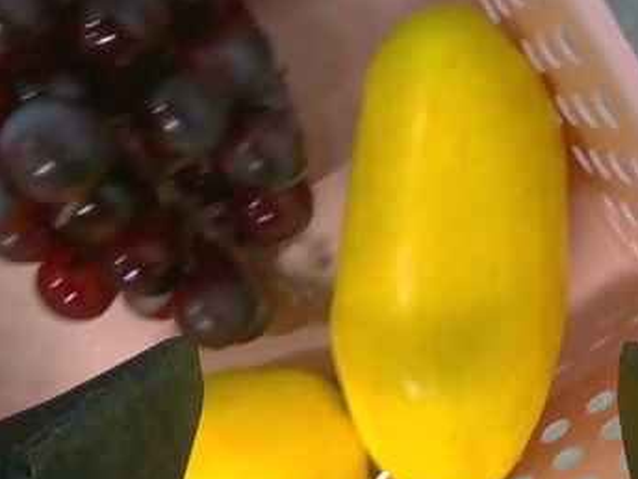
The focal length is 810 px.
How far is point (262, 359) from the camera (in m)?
0.24
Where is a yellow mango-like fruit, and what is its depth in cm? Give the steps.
Pixel: (451, 288)
Edge pixels: (341, 241), (564, 266)
Apparent size = √((564 - 341)² + (266 - 241)²) = 224 px
Actual size ≈ 5.1 cm
Depth = focal length × actual size / apparent size = 810 × 5.1 / 224 = 18.4 cm
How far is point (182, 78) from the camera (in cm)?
16.6
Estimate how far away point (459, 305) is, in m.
0.17
